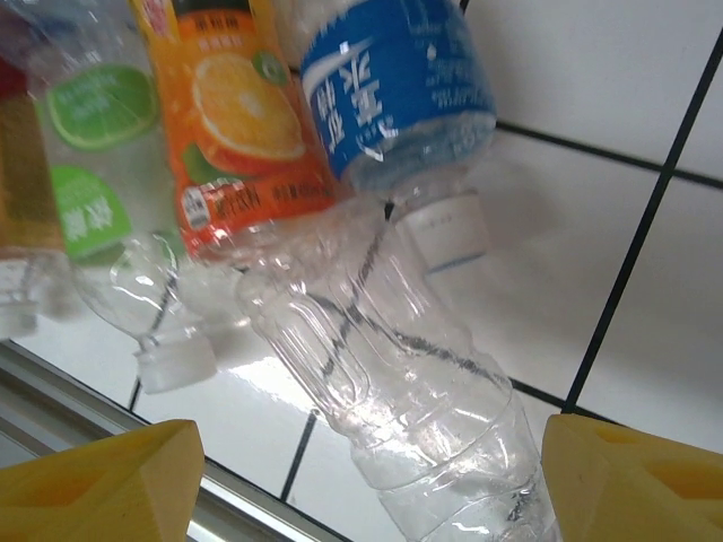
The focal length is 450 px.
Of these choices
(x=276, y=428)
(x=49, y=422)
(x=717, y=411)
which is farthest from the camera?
(x=49, y=422)

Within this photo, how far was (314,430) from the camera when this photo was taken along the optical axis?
8.38 inches

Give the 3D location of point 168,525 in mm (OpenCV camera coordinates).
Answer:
(-35, 45, 80)

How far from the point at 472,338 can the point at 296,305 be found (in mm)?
84

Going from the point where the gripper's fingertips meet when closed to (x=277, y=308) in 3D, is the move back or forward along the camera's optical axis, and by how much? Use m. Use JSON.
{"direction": "forward", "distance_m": 0.053}

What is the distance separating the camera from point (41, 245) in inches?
8.99

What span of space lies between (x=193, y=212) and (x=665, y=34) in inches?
7.57

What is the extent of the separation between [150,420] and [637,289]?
24.5 centimetres

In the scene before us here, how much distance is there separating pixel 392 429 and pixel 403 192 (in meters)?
0.08

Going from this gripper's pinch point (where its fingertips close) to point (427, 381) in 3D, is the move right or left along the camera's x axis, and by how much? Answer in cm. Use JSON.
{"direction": "right", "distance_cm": 1.9}

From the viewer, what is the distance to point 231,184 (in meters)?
0.16

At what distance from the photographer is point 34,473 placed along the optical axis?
0.223 ft

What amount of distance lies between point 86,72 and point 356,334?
0.16 m

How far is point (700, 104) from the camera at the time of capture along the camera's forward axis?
16.7 cm

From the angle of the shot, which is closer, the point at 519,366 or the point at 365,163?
the point at 365,163

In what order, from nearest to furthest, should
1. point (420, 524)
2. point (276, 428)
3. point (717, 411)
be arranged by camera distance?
point (420, 524) → point (717, 411) → point (276, 428)

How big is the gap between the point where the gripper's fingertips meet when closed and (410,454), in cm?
5.2

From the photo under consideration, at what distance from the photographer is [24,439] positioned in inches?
10.33

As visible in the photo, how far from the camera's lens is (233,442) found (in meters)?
0.23

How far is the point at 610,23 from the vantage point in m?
0.18

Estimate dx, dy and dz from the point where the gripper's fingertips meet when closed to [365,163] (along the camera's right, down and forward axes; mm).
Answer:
(-1, -72, 56)

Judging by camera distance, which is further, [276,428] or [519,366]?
[276,428]

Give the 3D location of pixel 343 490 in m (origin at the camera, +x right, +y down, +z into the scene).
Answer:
(-0.008, 0.101, 0.208)

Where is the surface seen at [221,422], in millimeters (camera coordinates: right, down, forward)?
(-71, 75, 228)

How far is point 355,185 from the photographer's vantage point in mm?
163

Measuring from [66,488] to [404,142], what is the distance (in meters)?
0.12
